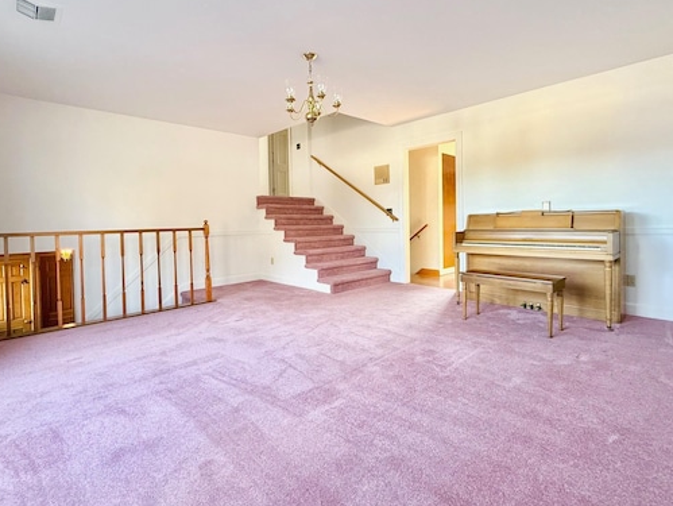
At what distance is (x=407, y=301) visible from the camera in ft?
14.3

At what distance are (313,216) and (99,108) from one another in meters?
3.59

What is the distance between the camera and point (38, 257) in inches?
166

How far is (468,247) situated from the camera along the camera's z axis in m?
4.04

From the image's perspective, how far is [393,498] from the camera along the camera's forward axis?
4.38 ft

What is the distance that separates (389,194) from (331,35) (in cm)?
319

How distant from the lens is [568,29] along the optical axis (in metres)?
2.68

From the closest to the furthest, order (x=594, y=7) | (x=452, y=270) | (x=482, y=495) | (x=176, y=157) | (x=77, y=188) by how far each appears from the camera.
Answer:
1. (x=482, y=495)
2. (x=594, y=7)
3. (x=77, y=188)
4. (x=176, y=157)
5. (x=452, y=270)

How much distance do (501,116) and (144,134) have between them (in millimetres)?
4853

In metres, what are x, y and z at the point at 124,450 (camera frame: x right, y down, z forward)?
(-0.94, 0.87, 1.61)

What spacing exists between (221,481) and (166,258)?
440 centimetres

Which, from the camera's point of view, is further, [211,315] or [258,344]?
[211,315]

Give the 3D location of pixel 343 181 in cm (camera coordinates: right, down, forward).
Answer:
(12, -133, 637)

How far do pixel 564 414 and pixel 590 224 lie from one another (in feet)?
7.92

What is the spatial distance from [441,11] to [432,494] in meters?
2.82

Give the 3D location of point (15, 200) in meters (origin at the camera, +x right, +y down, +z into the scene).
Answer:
(-3.80, -0.63, 4.03)

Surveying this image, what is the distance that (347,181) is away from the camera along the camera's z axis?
6.30m

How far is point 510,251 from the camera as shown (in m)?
3.76

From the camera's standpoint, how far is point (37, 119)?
13.5 ft

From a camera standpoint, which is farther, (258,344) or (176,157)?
(176,157)

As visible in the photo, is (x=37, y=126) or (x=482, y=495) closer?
(x=482, y=495)

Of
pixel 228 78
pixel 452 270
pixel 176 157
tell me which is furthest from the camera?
pixel 452 270

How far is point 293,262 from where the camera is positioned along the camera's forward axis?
5513 mm
